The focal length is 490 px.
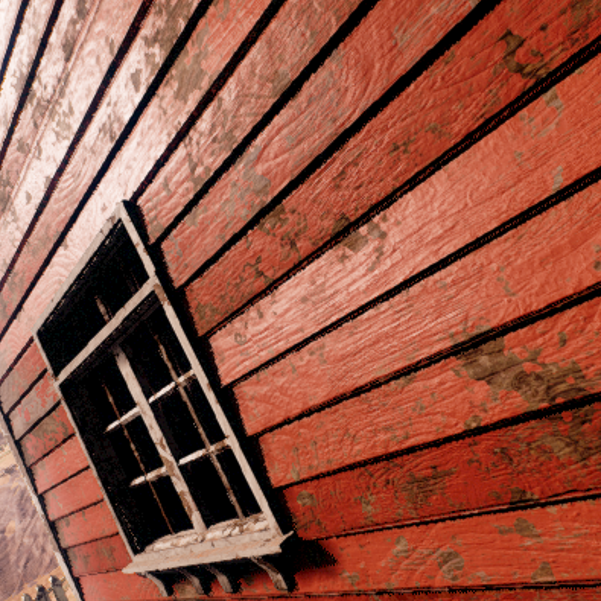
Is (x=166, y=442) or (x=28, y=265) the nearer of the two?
(x=166, y=442)

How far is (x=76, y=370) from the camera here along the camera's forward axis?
8.98 feet

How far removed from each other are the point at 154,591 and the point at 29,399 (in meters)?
1.52

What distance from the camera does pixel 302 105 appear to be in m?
1.39

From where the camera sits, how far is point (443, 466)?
1.36 metres

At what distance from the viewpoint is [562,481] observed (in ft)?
3.75

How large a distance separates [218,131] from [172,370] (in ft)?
3.66

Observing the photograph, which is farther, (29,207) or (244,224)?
(29,207)

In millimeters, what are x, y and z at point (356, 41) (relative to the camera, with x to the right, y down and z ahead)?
(146, -661, 1235)

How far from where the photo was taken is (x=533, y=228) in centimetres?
107

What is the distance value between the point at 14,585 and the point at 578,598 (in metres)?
16.2

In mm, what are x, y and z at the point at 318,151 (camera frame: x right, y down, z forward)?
(54, -421, 1370)

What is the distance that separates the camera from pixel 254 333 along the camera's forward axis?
1.74 meters

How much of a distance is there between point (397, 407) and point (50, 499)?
3184 millimetres

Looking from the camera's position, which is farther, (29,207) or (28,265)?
(28,265)

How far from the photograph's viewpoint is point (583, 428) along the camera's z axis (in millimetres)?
1094

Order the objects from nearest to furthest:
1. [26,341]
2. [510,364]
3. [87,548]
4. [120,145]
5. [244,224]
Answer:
[510,364] → [244,224] → [120,145] → [26,341] → [87,548]

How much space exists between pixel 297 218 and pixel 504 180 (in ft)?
2.05

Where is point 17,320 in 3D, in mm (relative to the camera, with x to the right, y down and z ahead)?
(-1799, 125, 3176)

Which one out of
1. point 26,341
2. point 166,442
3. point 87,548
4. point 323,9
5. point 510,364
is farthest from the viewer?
point 87,548

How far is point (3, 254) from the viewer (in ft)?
9.91

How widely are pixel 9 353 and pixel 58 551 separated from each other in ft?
4.94

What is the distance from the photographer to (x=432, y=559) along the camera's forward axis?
1.46 m
